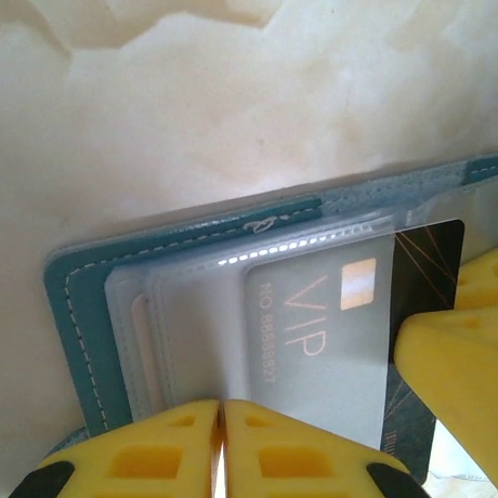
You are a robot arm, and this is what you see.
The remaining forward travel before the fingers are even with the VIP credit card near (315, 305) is 1.1 cm.
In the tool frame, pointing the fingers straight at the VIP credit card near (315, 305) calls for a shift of 2.1 cm right and 2.3 cm up.
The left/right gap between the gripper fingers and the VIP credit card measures 2.1 cm right.
